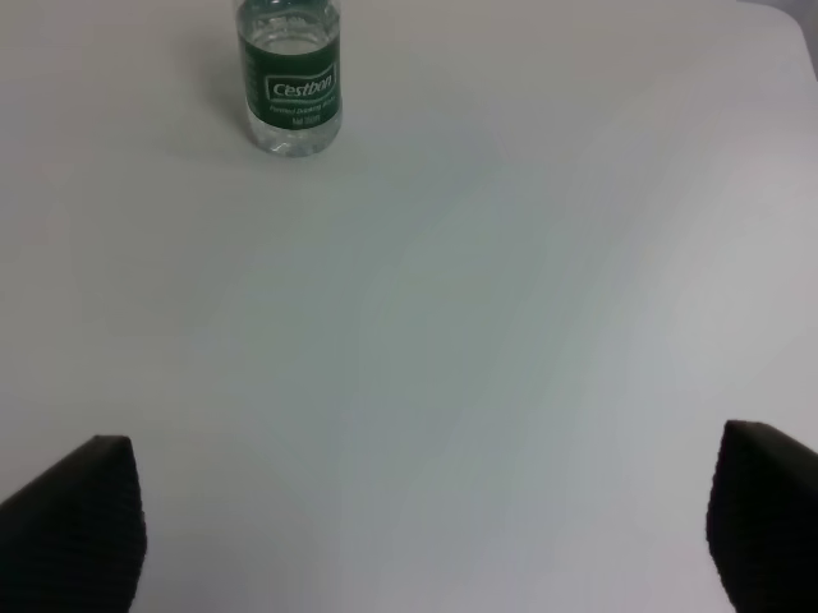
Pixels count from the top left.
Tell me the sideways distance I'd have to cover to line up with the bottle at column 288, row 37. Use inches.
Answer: 2.5 in left
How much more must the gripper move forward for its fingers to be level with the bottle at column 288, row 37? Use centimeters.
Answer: 31.9 cm
